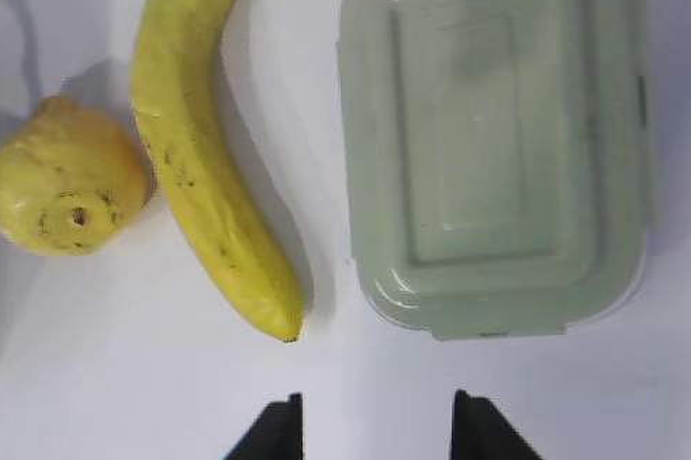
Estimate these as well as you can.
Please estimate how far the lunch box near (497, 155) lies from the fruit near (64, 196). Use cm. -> About 20.3 centimeters.
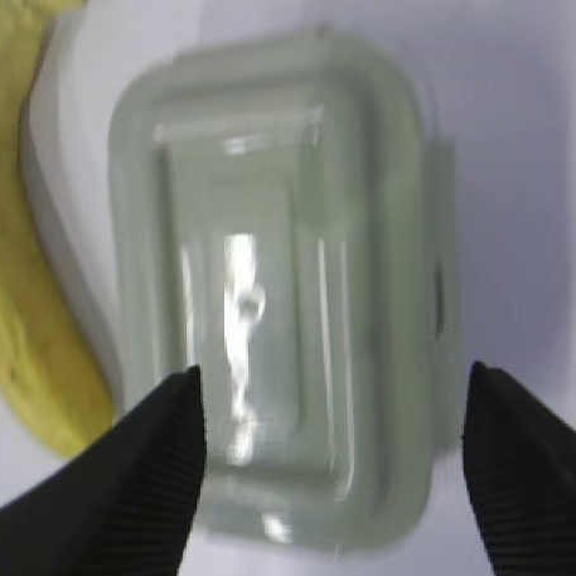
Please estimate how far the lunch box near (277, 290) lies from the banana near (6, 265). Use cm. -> About 14.3 centimeters.
